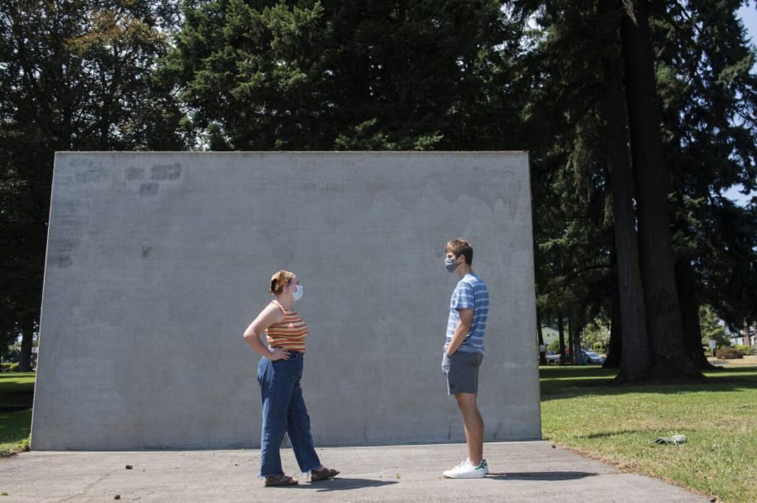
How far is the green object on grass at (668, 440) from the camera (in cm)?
737.1
